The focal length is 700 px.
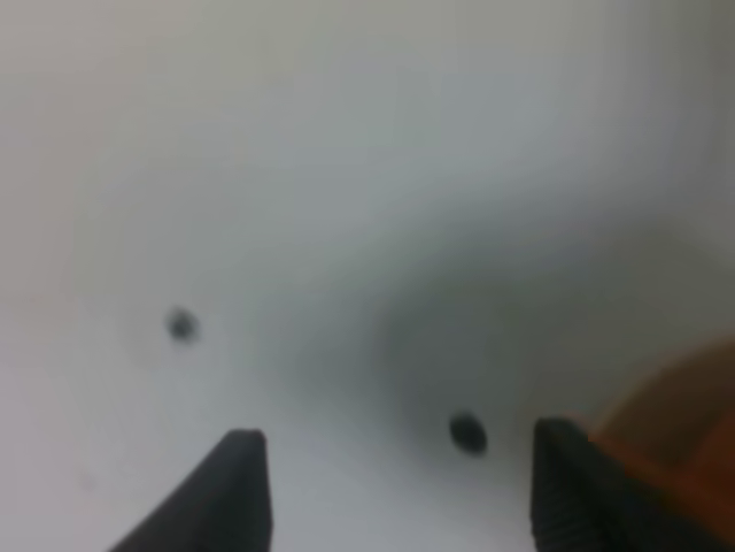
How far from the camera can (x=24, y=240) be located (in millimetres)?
191

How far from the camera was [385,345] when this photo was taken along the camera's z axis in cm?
18.9

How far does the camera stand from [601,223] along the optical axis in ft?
0.633

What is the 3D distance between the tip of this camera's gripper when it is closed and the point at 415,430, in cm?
6.8

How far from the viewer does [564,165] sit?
19.5 cm

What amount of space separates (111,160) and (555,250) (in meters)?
0.124

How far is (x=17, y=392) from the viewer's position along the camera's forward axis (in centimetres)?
18.2

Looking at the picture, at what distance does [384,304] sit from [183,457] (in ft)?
0.215

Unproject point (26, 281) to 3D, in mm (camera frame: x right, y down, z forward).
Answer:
(-92, 1, 189)

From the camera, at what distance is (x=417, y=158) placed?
19.4 centimetres

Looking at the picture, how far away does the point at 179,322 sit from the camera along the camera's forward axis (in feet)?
0.611

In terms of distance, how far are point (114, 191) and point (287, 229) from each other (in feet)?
0.161

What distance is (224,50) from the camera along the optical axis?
0.197m

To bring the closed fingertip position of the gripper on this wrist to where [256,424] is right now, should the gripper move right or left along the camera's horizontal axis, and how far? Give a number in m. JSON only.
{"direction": "left", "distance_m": 0.032}

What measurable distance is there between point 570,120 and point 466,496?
0.348ft

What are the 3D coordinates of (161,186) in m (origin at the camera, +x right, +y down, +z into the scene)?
(-0.057, -0.025, 0.192)

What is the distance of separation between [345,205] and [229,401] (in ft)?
0.199

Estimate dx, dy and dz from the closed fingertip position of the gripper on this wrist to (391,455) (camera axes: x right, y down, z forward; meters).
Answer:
(0.003, 0.017, 0.065)

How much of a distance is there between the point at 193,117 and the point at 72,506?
107 millimetres

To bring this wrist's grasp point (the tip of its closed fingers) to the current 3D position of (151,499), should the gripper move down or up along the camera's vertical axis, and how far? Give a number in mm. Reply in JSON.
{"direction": "down", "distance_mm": 27}

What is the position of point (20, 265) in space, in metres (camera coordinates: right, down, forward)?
(-0.094, -0.003, 0.190)

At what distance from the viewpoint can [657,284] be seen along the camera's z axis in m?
0.191
